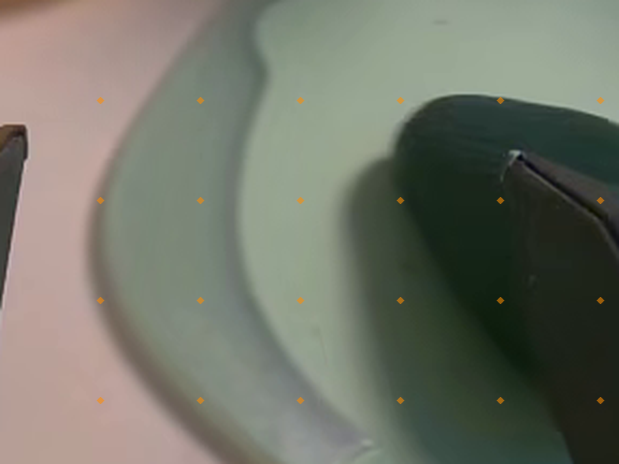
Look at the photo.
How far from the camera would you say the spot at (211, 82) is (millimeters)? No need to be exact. 236
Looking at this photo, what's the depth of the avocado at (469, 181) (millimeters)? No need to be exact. 187
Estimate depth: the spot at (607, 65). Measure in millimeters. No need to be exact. 264
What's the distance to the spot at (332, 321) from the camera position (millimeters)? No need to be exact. 206
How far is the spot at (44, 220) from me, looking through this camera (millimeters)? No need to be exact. 208
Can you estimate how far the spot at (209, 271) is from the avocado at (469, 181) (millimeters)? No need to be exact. 65
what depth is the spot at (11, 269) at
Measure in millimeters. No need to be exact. 200
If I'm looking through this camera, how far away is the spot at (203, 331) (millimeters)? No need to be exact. 199
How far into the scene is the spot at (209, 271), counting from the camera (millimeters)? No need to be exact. 208
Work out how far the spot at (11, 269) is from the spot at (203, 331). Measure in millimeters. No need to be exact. 49
